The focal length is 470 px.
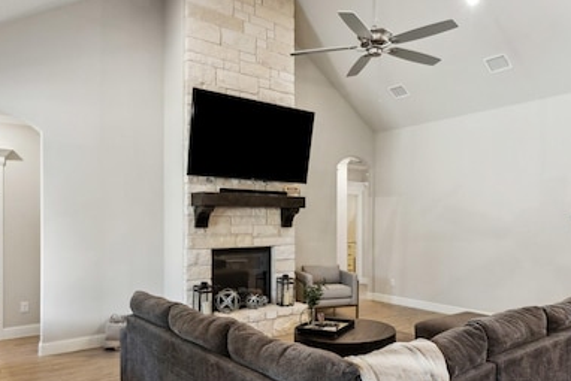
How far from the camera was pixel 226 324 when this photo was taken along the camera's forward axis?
2369mm

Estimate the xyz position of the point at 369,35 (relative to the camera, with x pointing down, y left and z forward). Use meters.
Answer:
(-1.21, -0.67, 3.70)

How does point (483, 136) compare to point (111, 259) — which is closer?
point (111, 259)

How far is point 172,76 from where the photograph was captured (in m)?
5.52

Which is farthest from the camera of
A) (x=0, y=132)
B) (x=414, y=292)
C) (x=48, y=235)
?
(x=414, y=292)

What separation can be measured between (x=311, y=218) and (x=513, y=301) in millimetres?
3026

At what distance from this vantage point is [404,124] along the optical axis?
7376 millimetres

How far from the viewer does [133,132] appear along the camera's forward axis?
550 centimetres

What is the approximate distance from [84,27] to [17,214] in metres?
2.33

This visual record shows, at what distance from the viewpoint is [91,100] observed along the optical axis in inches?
207

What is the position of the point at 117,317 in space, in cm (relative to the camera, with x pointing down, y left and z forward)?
(137, 178, 512)

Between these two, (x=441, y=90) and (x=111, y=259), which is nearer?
(x=111, y=259)

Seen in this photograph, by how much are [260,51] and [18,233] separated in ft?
11.8

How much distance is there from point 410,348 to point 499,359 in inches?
22.3

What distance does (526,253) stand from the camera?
5736 mm

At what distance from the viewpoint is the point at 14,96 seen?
16.0ft

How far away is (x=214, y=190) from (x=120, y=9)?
2265 mm

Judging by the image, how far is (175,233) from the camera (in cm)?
534

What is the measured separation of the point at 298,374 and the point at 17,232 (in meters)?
5.12

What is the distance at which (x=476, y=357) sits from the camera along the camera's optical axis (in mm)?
2012

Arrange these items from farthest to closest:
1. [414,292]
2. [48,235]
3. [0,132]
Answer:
[414,292], [0,132], [48,235]

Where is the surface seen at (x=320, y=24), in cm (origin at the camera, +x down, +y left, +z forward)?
(-224, -50, 649)
